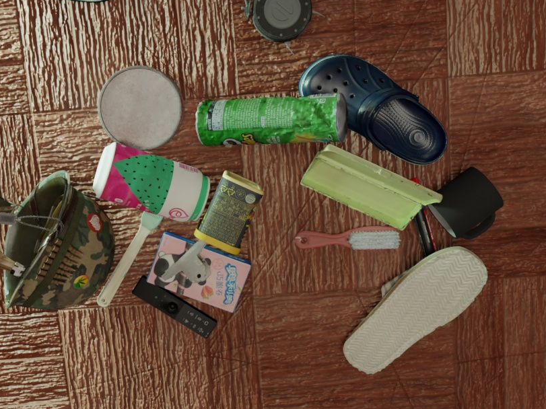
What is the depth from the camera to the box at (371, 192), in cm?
94.9
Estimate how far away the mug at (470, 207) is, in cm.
97.4
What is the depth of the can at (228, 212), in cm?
95.0
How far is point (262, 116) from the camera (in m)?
0.881
